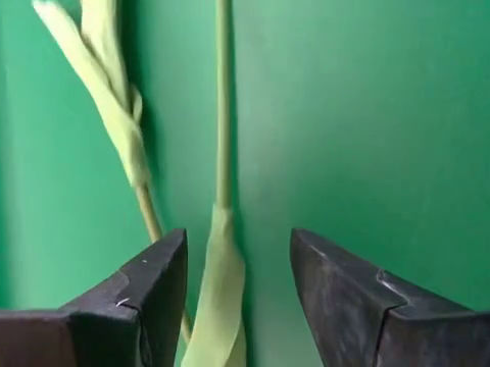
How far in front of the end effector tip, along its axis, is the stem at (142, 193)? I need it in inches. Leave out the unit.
0.7

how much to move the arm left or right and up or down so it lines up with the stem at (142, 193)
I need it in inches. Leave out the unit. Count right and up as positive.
[-1.4, +0.4]

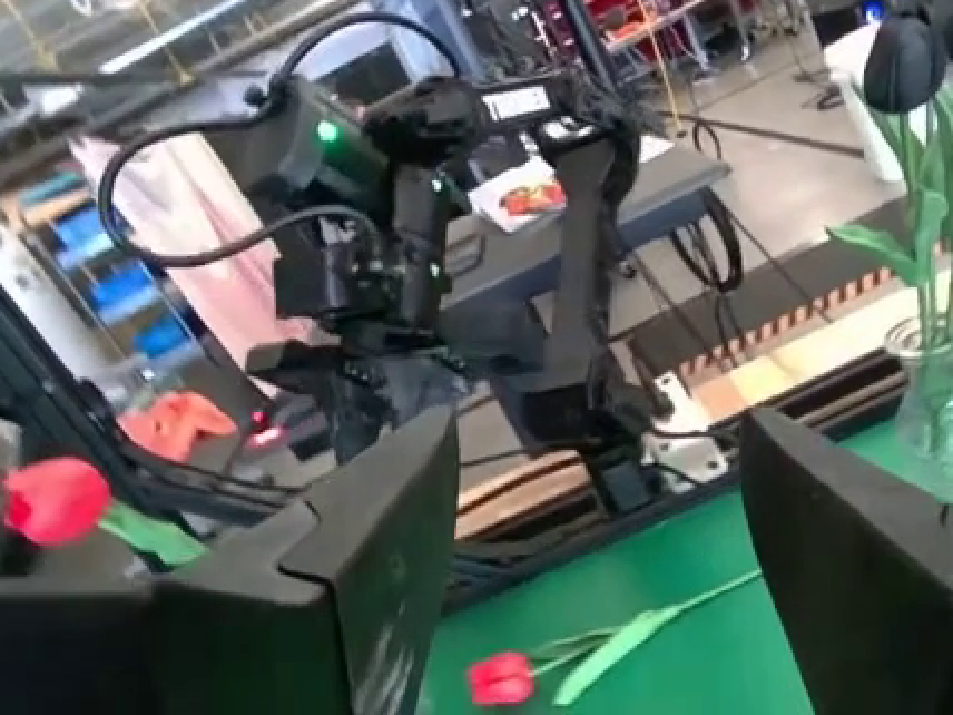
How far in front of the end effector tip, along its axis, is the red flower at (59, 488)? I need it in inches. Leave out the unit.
8.9

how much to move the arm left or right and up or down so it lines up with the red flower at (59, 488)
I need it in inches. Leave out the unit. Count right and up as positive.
[-10.4, -6.4]

